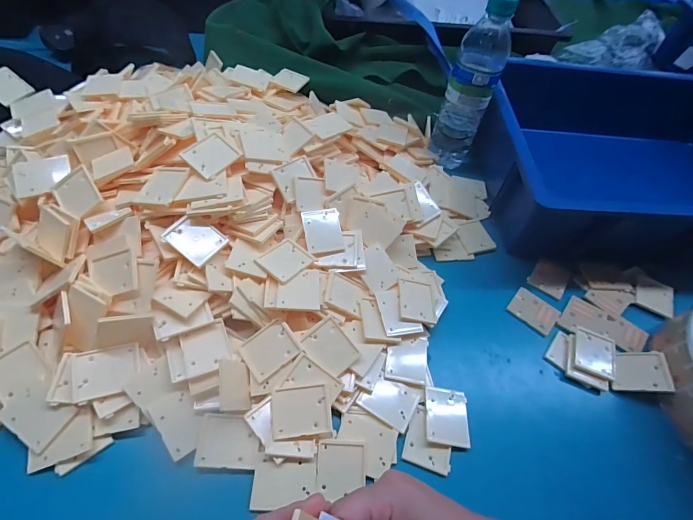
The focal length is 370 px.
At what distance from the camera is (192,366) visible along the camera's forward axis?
13.08 inches

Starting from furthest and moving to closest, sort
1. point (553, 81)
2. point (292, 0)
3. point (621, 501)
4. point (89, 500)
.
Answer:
point (553, 81) → point (292, 0) → point (621, 501) → point (89, 500)

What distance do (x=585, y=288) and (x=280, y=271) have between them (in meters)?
0.366

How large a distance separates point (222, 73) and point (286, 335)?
411 millimetres

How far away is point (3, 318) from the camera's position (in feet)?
1.108

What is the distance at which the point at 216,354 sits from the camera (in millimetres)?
342

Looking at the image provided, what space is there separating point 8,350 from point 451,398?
1.339 feet

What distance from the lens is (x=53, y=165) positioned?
1.289ft

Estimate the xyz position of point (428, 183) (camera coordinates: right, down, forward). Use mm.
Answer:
(111, -104, 504)

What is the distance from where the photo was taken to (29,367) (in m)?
0.327

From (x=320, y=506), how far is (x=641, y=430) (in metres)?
0.331

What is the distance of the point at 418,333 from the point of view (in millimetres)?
387

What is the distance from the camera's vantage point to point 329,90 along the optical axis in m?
0.568

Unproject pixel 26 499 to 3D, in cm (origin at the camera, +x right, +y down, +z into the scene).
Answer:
(-25.0, 18.7, 28.9)

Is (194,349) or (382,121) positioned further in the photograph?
(382,121)

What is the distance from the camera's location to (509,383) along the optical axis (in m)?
0.379

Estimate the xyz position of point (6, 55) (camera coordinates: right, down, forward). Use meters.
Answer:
(-0.463, -0.278, 0.504)

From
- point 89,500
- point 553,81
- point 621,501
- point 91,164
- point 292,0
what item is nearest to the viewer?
point 89,500

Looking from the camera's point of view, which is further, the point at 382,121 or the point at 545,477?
the point at 382,121

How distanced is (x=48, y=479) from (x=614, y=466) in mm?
504

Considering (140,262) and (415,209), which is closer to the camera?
(140,262)

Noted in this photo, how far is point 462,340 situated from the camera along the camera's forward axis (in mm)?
401

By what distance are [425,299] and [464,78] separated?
0.284 meters
